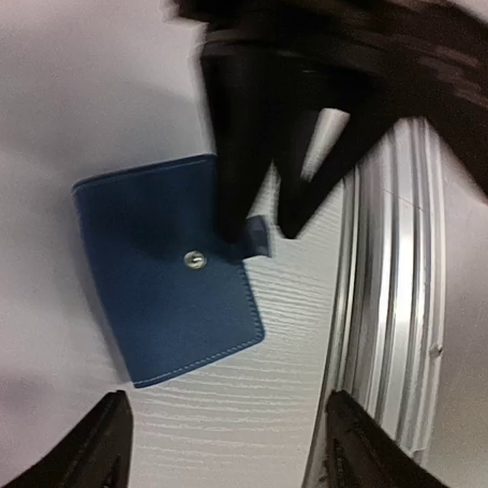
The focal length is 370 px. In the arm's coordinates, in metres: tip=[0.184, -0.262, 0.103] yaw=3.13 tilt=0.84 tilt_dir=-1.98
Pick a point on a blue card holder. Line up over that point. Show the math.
Blue card holder: pixel (174, 290)
Going straight down, the gripper lands at: (159, 381)
Gap right in the picture ≈ 0.005 m
Gap up in the picture ≈ 0.046 m
Picture right, in the arm's axes = (cos(yaw), sin(yaw)) = (cos(3.13), sin(3.13)) = (-1.000, 0.012)
Picture up, in the arm's axes = (-sin(yaw), cos(yaw)) = (-0.012, -1.000)
Move = gap right * picture right + gap up * picture up = 0.005 * (-1.000, 0.012) + 0.046 * (-0.012, -1.000) = (-0.006, -0.046) m
Goal = tip + move = (0.184, -0.262) + (-0.006, -0.046) = (0.178, -0.308) m
Distance to move = sqrt((-0.006)^2 + (-0.046)^2) = 0.046 m
Already lined up (within 0.02 m)? 0.046 >= 0.02, so no
